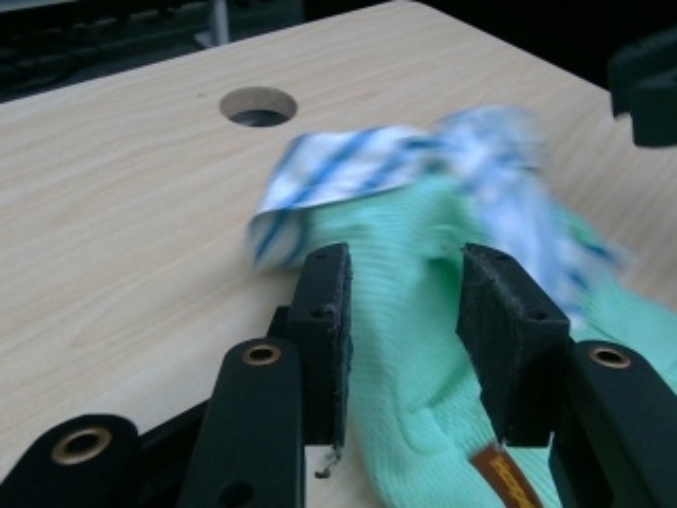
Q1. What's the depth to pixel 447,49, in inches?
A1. around 15.3 inches

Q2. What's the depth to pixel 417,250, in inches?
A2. around 6.1 inches

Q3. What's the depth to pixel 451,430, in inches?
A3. around 6.4 inches

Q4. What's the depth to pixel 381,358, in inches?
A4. around 5.5 inches

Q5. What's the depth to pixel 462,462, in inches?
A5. around 6.1 inches

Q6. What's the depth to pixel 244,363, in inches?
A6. around 2.7 inches

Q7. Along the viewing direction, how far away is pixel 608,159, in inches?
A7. around 11.8 inches

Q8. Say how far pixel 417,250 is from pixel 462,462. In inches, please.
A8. around 2.9 inches

